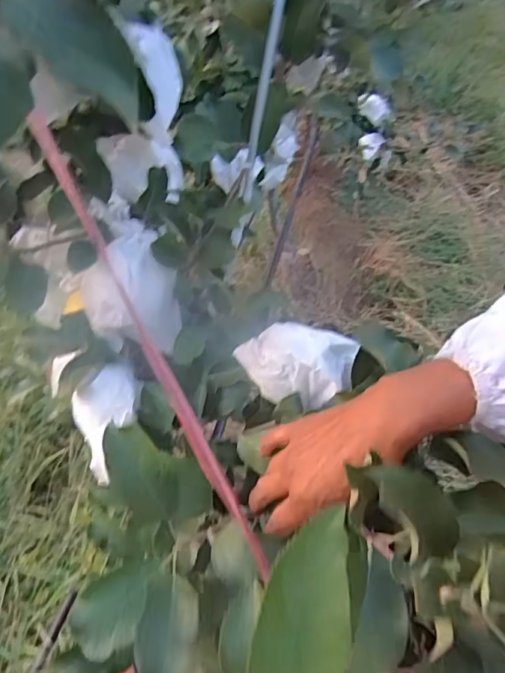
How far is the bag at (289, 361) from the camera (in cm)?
45.0
